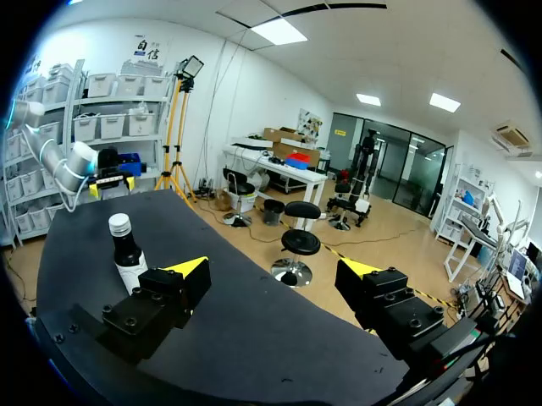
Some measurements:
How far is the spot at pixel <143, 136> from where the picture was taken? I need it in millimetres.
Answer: 1317mm
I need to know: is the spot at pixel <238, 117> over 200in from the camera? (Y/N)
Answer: N
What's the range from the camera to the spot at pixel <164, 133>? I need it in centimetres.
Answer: 152.7cm
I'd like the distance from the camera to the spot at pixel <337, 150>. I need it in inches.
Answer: 187.5in
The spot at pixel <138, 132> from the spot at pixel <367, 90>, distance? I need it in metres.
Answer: 3.705m
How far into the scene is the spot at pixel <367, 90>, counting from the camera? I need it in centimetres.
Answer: 261.7cm
